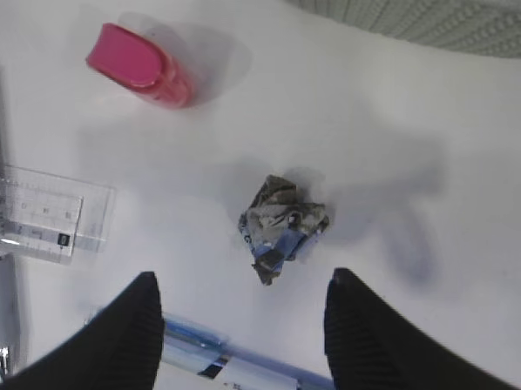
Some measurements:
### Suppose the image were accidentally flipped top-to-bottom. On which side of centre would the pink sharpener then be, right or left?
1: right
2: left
2

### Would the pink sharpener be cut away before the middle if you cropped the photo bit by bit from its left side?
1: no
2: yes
2

